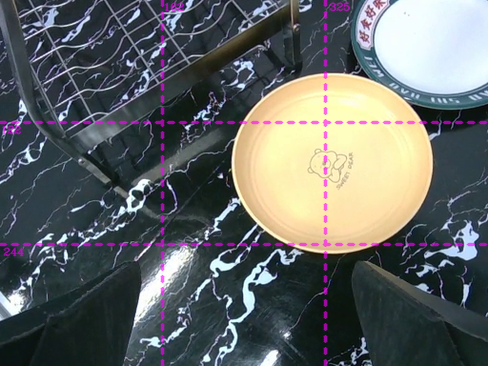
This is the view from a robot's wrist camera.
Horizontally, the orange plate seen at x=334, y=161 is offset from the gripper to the right.
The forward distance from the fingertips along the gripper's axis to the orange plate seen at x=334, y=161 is 225 millimetres.
